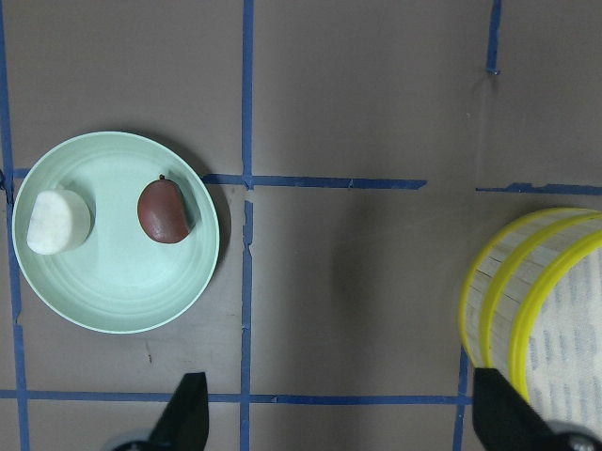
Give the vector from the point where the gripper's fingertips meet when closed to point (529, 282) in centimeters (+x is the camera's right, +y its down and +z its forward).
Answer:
(17.8, -1.1, 20.9)

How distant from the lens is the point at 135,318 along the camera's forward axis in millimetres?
453

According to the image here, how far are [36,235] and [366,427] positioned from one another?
40.0cm

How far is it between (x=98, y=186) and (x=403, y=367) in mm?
378

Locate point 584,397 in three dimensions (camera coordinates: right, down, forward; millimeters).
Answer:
(259, 158, 400)

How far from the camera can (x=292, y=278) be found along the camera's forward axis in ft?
1.532

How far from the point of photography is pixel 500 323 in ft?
1.230

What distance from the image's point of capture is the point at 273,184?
45.3 centimetres

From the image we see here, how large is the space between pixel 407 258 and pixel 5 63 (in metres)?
0.453

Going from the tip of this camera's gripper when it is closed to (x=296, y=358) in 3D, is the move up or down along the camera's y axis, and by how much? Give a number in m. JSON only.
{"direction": "down", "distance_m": 0.087}

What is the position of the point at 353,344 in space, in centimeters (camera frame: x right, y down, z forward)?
(5.5, 12.9, 47.9)

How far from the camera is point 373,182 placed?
456 mm

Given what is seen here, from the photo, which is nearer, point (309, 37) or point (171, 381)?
point (309, 37)

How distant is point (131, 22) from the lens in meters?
0.427

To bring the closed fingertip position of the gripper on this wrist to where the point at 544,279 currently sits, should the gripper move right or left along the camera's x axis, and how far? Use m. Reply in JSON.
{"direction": "right", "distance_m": 0.184}

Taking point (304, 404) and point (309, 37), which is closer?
point (309, 37)

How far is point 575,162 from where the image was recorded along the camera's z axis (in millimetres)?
459

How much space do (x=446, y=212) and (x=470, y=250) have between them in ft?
0.162

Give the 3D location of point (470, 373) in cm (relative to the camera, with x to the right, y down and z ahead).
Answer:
(18.7, 16.4, 48.7)

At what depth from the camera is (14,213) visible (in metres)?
0.423

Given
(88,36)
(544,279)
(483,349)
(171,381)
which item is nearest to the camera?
(544,279)

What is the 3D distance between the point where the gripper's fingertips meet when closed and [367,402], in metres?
0.362

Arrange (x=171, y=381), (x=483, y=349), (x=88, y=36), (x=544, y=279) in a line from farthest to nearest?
(x=171, y=381), (x=88, y=36), (x=483, y=349), (x=544, y=279)

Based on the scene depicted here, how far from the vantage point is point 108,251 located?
45.3 cm

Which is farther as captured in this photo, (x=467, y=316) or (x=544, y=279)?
(x=467, y=316)

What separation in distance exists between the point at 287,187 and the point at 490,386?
13.42 inches

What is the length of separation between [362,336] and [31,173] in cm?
37.3
